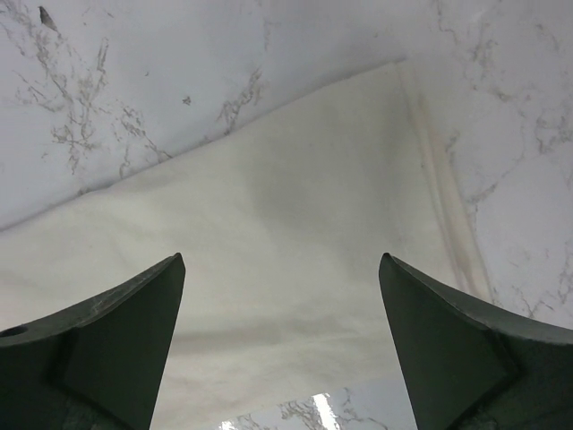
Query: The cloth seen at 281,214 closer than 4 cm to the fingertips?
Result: Nope
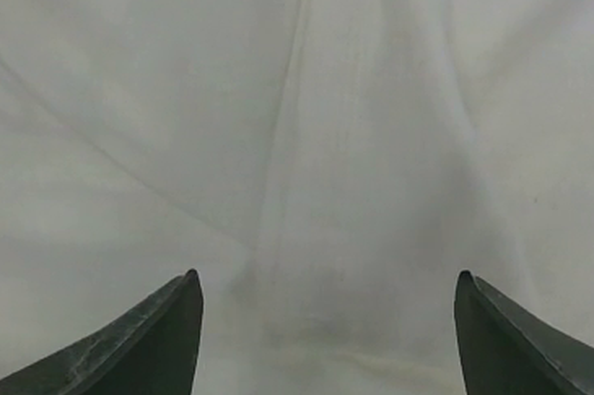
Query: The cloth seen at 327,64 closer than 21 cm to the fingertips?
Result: Yep
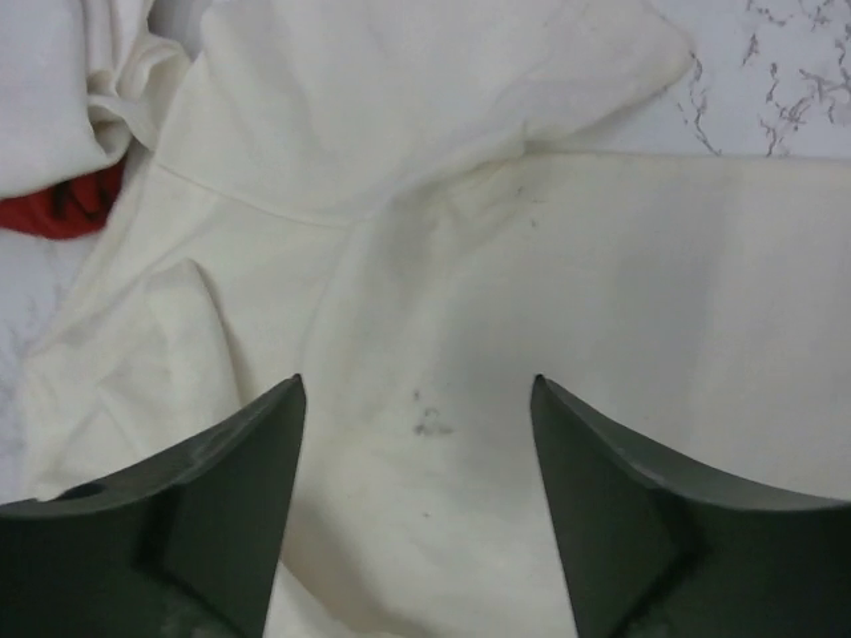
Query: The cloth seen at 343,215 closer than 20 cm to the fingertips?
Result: Yep
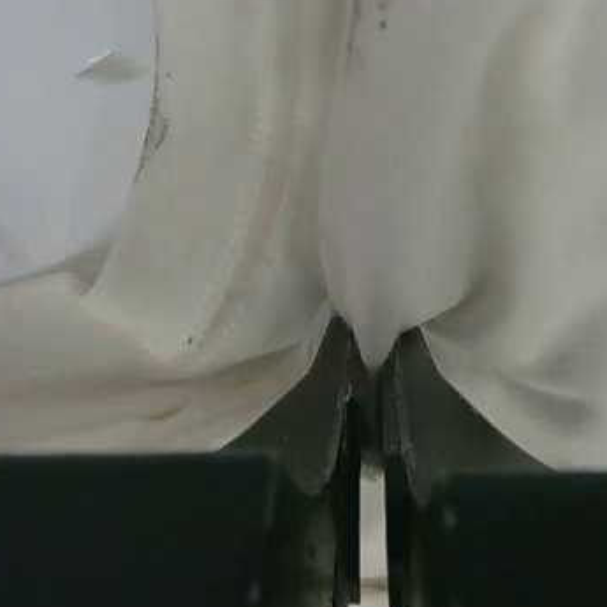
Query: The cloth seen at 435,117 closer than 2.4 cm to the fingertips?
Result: Nope
